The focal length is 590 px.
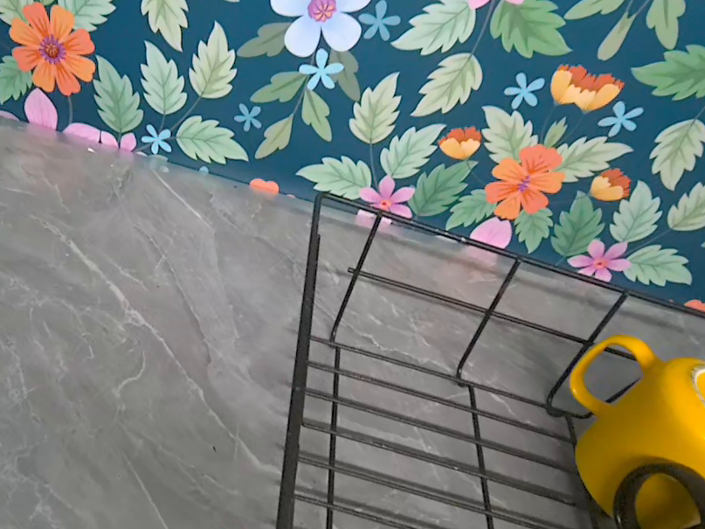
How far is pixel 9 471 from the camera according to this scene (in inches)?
13.16

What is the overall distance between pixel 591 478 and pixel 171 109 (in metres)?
0.469

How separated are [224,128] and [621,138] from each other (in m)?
0.386

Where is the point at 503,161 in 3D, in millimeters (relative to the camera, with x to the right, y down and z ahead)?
(143, -98, 632)

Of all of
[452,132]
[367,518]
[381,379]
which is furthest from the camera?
[452,132]

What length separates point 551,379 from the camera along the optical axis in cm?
57.2

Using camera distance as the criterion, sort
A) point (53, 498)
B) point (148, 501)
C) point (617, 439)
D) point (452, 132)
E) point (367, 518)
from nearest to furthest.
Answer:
point (53, 498) < point (148, 501) < point (367, 518) < point (617, 439) < point (452, 132)

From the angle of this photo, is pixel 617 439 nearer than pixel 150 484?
No

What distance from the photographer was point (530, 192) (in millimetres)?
657

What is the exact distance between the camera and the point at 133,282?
1.530 feet

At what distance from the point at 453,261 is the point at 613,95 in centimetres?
20.0

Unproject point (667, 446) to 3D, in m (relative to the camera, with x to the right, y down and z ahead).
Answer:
(0.186, 0.104, 0.411)

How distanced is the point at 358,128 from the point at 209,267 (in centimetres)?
20.7

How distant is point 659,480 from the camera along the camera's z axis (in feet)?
1.370

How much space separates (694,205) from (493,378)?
29.3cm

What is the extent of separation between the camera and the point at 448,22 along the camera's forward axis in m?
0.540

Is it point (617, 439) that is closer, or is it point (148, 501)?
point (148, 501)

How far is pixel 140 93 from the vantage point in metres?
0.563

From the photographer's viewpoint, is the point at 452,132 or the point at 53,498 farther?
the point at 452,132

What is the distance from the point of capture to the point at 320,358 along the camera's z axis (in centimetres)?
48.8

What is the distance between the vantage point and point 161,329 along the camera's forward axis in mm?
447

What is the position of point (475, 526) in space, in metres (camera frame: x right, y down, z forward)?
(0.079, 0.171, 0.441)

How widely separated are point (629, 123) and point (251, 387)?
0.428 metres
